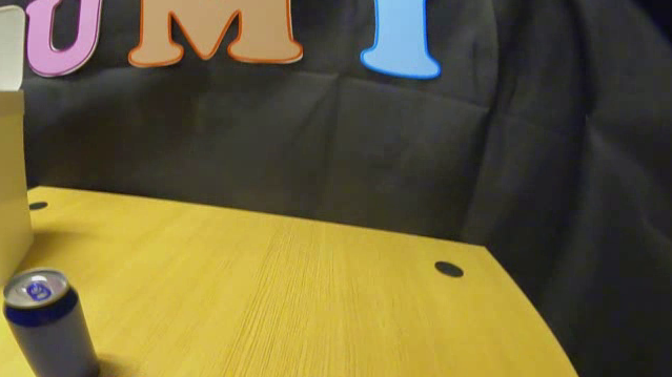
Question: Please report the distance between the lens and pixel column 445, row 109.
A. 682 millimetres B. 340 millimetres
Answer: A

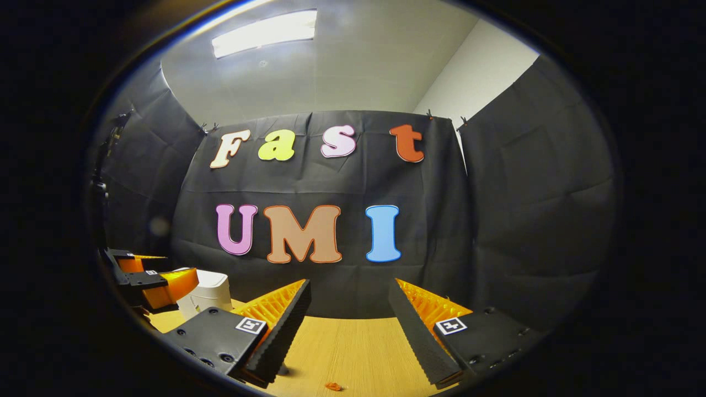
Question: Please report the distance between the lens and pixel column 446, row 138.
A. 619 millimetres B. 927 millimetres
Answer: B

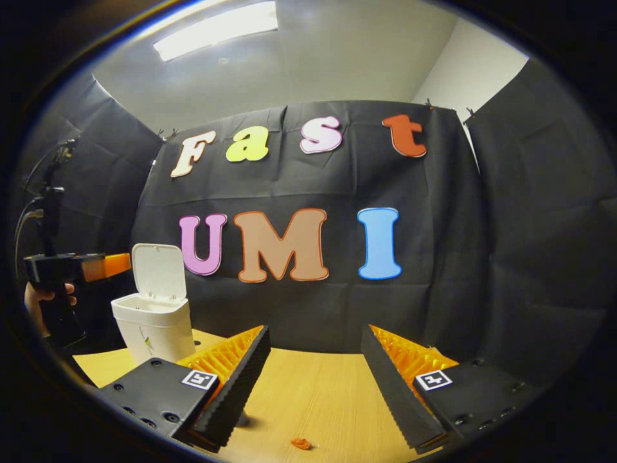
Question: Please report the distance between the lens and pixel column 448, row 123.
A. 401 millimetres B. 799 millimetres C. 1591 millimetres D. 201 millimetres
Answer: B

